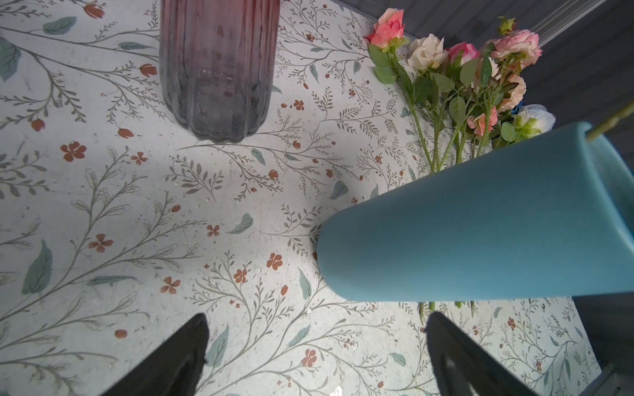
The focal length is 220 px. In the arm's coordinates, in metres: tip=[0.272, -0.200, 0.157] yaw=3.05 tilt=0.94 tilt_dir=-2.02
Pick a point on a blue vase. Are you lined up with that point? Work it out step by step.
Blue vase: pixel (516, 224)
Spot straight below the gripper: (253, 307)
Gap right in the picture ≈ 0.073 m
Gap up in the picture ≈ 0.037 m
Picture right, in the arm's axes = (cos(yaw), sin(yaw)) = (cos(3.05), sin(3.05)) = (-0.996, 0.091)
Picture up, in the arm's axes = (-sin(yaw), cos(yaw)) = (-0.091, -0.996)
Move = gap right × picture right + gap up × picture up = 0.073 × (-0.996, 0.091) + 0.037 × (-0.091, -0.996) = (-0.076, -0.030) m
Goal = tip + move = (0.272, -0.200) + (-0.076, -0.030) = (0.196, -0.230) m
Distance to move = √((-0.076)² + (-0.030)²) = 0.082 m
Lined up (within 0.02 m)? 0.082 ≥ 0.02, so no
